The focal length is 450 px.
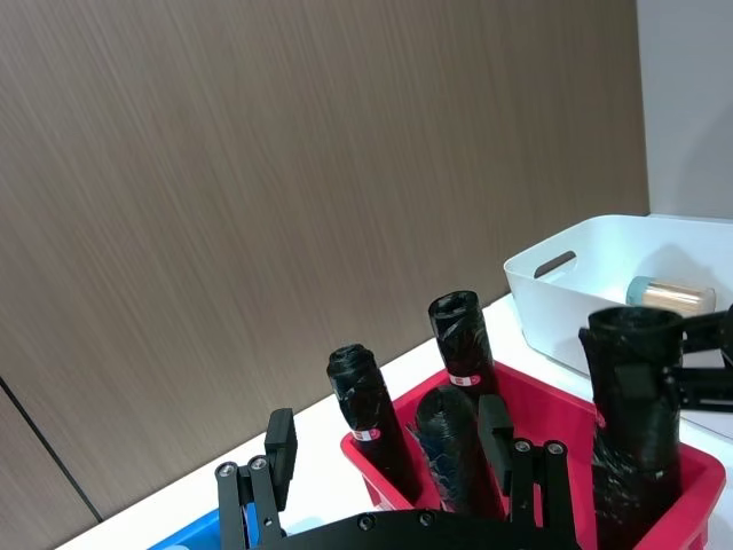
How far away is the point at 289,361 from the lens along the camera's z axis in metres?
0.575

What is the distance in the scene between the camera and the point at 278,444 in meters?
0.170

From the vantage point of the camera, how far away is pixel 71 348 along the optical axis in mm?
462

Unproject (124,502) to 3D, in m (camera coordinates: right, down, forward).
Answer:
(-0.280, 0.266, 0.512)

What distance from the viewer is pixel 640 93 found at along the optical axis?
772 millimetres

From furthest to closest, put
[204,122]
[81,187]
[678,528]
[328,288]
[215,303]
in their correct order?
[328,288] > [215,303] > [204,122] > [81,187] > [678,528]

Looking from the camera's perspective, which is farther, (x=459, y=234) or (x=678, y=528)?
(x=459, y=234)

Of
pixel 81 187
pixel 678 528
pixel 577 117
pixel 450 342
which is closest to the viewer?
pixel 678 528

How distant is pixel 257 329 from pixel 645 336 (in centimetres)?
41.5

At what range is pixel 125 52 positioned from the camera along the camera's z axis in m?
0.438

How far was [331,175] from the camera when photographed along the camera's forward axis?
0.556 m

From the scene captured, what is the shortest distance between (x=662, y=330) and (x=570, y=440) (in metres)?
0.177

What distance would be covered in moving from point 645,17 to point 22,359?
3.158ft

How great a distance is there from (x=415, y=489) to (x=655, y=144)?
2.390 feet

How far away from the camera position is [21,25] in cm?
39.9

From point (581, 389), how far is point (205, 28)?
0.551m

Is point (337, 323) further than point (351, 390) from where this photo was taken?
Yes

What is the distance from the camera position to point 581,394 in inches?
18.79

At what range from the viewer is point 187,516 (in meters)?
0.477

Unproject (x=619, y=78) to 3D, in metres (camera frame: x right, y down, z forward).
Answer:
(0.417, -0.318, 0.744)

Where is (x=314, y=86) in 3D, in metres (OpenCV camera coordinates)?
(-0.063, -0.214, 0.526)

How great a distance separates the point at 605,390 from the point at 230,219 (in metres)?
0.405

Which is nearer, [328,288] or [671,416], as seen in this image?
[671,416]
